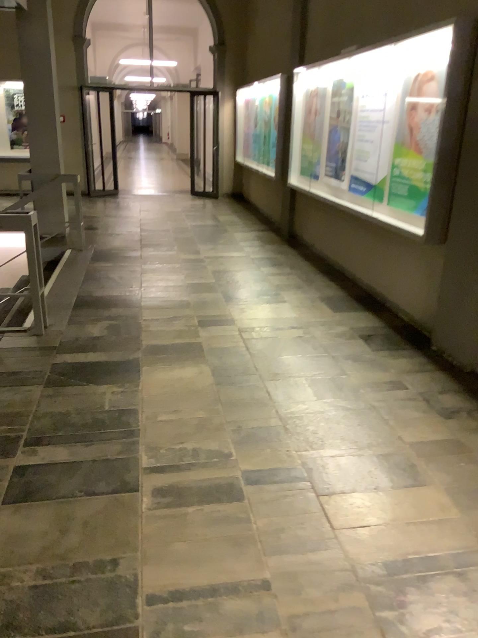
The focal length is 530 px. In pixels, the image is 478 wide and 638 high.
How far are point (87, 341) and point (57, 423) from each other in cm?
112

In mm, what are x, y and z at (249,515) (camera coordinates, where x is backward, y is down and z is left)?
(-2180, 843, -45)

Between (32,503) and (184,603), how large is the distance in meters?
0.85

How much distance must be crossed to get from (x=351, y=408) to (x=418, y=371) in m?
0.78

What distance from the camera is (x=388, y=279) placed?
15.4 ft

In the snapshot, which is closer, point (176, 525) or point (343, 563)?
point (343, 563)

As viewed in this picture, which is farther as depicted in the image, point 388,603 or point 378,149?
point 378,149

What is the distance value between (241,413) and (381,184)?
105 inches

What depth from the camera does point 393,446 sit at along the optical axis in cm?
269

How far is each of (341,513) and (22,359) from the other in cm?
233

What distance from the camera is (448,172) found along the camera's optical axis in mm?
3688

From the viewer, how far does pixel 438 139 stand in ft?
12.2

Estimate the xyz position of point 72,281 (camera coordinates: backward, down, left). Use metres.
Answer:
(-4.91, -0.28, 1.55)

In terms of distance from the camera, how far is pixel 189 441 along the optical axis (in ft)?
8.82

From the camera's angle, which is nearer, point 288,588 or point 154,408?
point 288,588

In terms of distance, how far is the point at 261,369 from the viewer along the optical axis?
3494mm

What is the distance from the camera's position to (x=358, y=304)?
477 centimetres

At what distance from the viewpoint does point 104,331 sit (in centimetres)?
401

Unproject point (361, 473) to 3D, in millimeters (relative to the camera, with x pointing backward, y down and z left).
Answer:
(-2475, 758, -578)

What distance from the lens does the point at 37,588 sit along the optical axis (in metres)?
1.81

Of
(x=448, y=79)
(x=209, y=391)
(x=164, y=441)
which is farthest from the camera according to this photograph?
(x=448, y=79)

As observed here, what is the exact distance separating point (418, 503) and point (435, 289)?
6.66 ft

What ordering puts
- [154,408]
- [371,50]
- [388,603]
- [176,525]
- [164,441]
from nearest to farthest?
1. [388,603]
2. [176,525]
3. [164,441]
4. [154,408]
5. [371,50]
